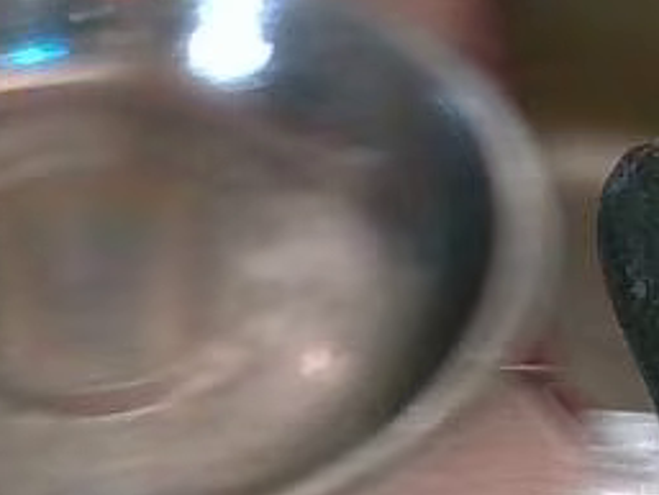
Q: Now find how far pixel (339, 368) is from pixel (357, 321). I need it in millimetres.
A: Measured in 3D, the distance from pixel (357, 321) to pixel (339, 368) is 12 mm.
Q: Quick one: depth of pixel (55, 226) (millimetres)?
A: From the lens, pixel (55, 226) is about 212 mm away.
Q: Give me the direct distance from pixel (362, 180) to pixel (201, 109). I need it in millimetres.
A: The real-world distance between pixel (362, 180) and pixel (201, 109) is approximately 41 mm.
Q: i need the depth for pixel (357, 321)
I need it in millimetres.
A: Looking through the camera, pixel (357, 321) is about 205 mm away.
